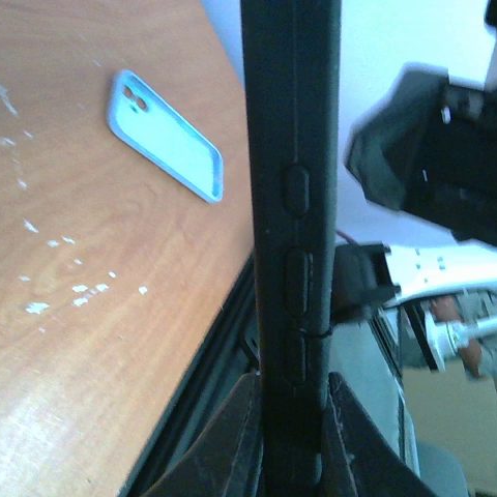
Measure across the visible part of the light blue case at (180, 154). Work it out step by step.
Physical span ≈ 15.8 cm
Endpoints: (111, 91), (222, 192)
Span in the image = sqrt((222 - 111)^2 + (192 - 91)^2) = 150 px
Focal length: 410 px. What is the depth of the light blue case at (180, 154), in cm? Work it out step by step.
Distance from the camera = focal length * physical span / span in the image = 410 * 15.8 / 150 = 43.2 cm
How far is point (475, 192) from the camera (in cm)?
18.1
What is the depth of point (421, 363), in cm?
142.3
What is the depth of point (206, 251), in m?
0.43
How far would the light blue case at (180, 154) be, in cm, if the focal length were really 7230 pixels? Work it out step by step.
Distance from the camera = focal length * physical span / span in the image = 7230 * 15.8 / 150 = 761.6 cm
